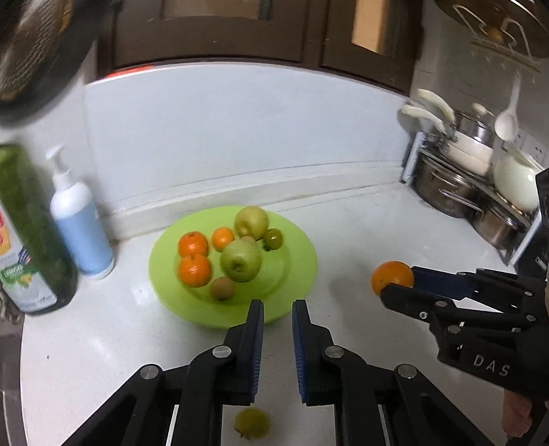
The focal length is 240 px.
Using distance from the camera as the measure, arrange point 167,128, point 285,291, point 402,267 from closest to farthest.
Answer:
point 402,267, point 285,291, point 167,128

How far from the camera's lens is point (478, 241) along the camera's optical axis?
43.8 centimetres

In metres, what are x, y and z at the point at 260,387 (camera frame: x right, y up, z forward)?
(-0.014, -0.153, 0.185)

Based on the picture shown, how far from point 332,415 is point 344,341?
8.7 centimetres

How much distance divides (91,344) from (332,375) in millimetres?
272

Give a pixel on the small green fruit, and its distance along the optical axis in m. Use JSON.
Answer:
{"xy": [252, 422], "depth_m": 0.155}

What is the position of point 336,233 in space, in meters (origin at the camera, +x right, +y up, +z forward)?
(0.105, -0.017, 0.395)

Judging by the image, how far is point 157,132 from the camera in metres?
0.292

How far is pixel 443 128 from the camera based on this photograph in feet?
1.516

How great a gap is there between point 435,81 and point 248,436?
33.13 inches

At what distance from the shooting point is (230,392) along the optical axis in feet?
0.195

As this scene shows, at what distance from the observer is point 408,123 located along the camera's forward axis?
1.755ft

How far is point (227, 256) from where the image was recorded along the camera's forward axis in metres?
0.265

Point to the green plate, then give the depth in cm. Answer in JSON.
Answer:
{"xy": [300, 254], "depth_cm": 32.2}

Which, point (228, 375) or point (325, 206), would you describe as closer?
point (228, 375)

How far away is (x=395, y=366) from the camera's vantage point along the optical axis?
204mm

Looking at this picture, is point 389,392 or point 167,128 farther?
point 167,128

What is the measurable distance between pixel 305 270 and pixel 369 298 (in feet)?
0.311

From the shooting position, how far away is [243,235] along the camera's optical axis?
332 millimetres
